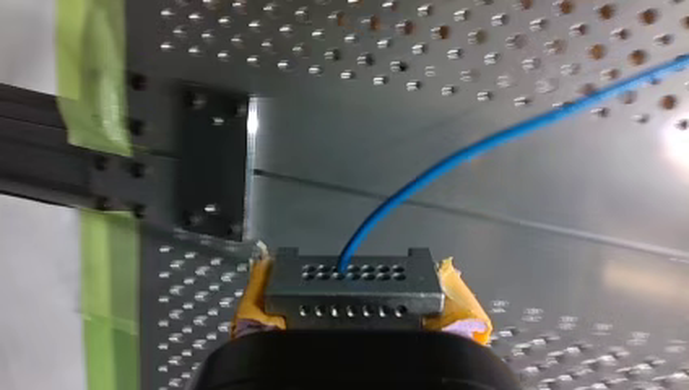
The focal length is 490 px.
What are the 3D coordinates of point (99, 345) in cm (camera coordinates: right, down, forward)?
(-19.7, 10.9, 39.3)

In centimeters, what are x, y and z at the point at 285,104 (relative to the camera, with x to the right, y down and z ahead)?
(-3.8, -6.5, 30.4)

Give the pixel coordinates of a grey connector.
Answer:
(353, 283)

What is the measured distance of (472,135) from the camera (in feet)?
0.92

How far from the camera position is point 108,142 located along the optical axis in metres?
0.34

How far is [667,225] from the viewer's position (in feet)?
0.88

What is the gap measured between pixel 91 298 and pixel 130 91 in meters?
0.17

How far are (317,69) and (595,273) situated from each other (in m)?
0.20

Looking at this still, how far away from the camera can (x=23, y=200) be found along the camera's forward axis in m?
0.38

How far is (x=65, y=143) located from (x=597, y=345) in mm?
381

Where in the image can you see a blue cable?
(455,160)

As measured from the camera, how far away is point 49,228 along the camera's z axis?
0.38 metres

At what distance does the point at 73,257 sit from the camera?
378 millimetres

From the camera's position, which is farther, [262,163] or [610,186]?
[262,163]

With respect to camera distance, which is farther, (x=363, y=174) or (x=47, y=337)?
(x=47, y=337)

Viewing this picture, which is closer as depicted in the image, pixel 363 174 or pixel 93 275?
pixel 363 174

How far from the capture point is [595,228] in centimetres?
27.8

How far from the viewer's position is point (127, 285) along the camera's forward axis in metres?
0.37

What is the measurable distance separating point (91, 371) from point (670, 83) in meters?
0.45
